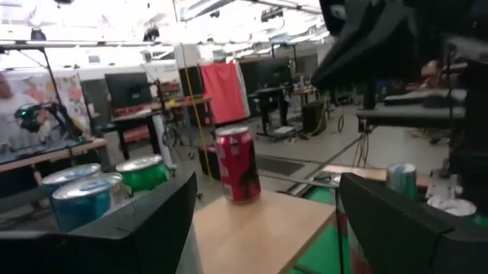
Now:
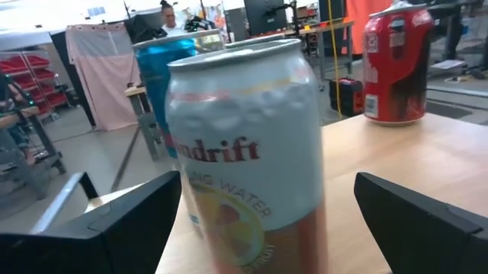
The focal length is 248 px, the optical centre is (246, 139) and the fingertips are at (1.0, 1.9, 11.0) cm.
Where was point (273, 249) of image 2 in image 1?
out of view
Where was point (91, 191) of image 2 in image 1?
out of view
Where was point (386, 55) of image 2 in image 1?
[231, 160]
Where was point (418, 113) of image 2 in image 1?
[257, 192]
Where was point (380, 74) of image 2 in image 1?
[229, 172]
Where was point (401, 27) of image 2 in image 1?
[236, 144]
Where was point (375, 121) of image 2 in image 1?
[232, 201]
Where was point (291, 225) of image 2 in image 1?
out of view
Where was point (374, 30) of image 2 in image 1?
[221, 144]
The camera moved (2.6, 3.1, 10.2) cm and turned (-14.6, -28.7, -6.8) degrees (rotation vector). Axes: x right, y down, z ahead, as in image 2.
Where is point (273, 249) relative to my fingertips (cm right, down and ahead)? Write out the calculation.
Same point in image 1: out of view, so can't triangulate
Depth: about 9.8 cm
Right of the camera = (x - centre x) * depth / focal length = (273 - 246) * 9.8 / 248 = 1.1 cm
Down from the camera = (y - centre y) * depth / focal length = (249 - 139) * 9.8 / 248 = 4.3 cm
From the fingertips = (right, down, depth) - fingertips = (1.1, 4.3, 9.8) - (1.0, 1.9, 11.0) = (0.1, 2.4, -1.2) cm
Would the fingertips close on that exact spot? no
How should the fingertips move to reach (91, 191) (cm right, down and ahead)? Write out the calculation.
Same point in image 1: out of view, so can't triangulate
Depth: about 25.6 cm
Right of the camera: about -16.1 cm
Down from the camera: about 5.5 cm
From the fingertips = (right, down, depth) - fingertips = (-16.1, 5.5, 25.6) - (1.0, 1.9, 11.0) = (-17.1, 3.6, 14.6) cm
Would the fingertips close on that exact spot? no
